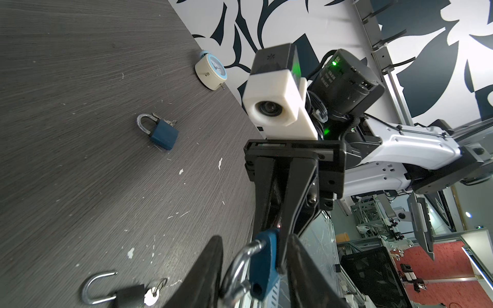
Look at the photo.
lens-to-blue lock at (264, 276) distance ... 11.1 centimetres.
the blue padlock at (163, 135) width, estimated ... 4.6 centimetres.
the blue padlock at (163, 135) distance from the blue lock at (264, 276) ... 27.8 centimetres.
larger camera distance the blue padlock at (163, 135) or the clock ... The clock.
